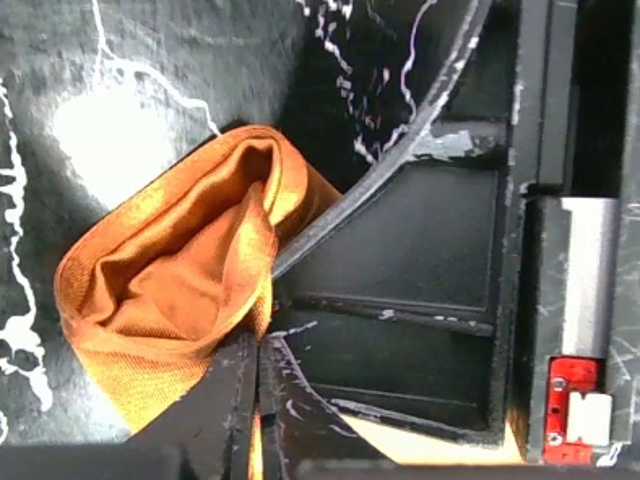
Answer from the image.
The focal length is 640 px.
<question>Give me the difference in range between pixel 382,7 and pixel 4,81, the first being farther. In centimetres, please.</question>
<answer>4.1</answer>
<question>i need the depth for pixel 302,341
In centimetres, please.</question>
<answer>14.7</answer>
<question>the depth at pixel 26,12? In centimetres, please.</question>
<answer>13.6</answer>
<question>how far away is pixel 130,161 from the camera in this shot
In centimetres, please.</question>
<answer>15.4</answer>
<question>depth from camera for pixel 406,313
In centimetres, please.</question>
<answer>13.8</answer>
<question>How far is pixel 70,184 from where the picture was taken? In centimetres, please.</question>
<answer>14.8</answer>
<question>Find the distance between pixel 302,341 and pixel 382,7. In centimetres, please.</question>
<answer>9.5</answer>
<question>How far does pixel 70,184 sit from pixel 406,313? In centimetres, please.</question>
<answer>8.4</answer>
